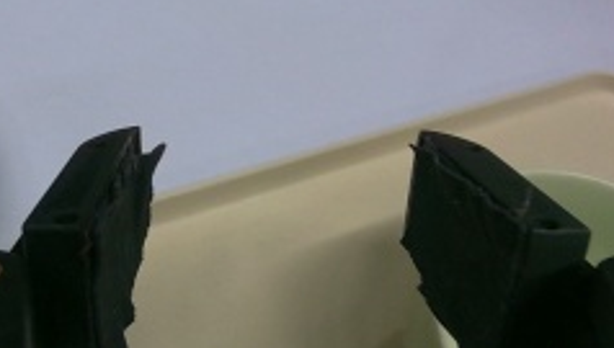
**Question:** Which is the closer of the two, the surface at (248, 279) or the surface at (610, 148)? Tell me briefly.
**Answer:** The nearer one is the surface at (248, 279).

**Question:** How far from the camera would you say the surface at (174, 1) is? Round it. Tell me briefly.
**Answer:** 12 inches or so.

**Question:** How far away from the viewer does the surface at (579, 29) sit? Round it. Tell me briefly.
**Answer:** Approximately 16 inches.

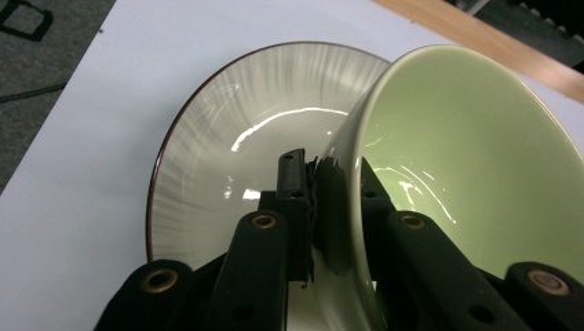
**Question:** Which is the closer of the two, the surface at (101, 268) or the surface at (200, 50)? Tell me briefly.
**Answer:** The nearer one is the surface at (101, 268).

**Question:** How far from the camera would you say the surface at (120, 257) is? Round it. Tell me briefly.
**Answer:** 5 inches or so.

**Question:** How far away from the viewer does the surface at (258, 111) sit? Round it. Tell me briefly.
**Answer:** Approximately 6 inches.

